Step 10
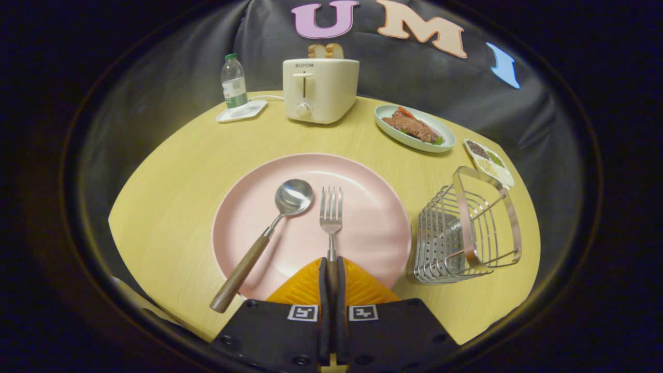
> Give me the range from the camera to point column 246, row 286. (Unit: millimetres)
119 mm.
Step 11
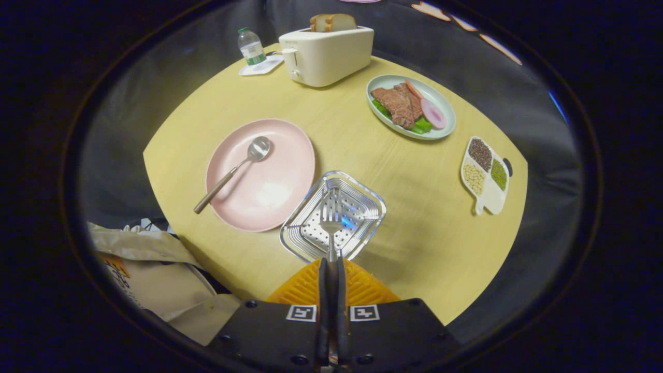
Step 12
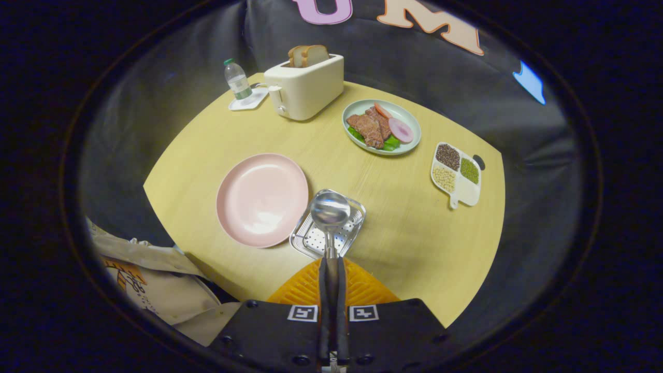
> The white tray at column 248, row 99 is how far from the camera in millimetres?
438 mm.
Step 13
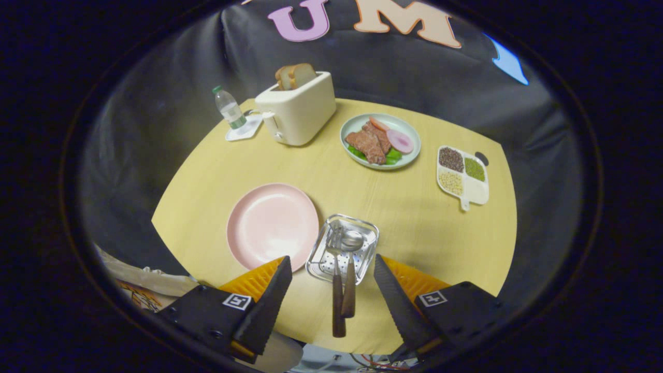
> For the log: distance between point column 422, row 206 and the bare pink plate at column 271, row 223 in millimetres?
315 mm.
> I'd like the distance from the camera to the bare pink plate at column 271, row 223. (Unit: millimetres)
334 mm.
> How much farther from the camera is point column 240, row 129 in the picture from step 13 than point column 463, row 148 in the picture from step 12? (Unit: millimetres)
91 mm.
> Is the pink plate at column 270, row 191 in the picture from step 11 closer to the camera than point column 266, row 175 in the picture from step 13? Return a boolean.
True
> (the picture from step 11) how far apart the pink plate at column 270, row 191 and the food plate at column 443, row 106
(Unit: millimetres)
434 mm.
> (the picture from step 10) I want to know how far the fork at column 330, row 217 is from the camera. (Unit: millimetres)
190 mm.
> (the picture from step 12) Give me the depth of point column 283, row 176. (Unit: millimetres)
347 mm.
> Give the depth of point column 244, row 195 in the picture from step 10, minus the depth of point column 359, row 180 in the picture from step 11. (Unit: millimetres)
-92 mm.
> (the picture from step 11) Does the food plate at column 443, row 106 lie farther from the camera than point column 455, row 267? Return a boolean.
True
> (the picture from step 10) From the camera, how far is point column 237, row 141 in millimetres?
294 mm.
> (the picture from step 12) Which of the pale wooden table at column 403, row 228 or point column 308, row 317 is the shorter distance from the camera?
Point column 308, row 317.
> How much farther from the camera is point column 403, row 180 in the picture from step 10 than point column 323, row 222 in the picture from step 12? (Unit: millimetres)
72 mm.
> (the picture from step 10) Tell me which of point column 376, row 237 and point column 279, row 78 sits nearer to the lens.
Point column 376, row 237.
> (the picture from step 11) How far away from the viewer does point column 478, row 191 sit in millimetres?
251 mm.
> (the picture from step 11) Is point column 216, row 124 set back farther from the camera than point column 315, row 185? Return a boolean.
True
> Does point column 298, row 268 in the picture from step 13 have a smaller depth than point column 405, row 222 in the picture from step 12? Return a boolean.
True
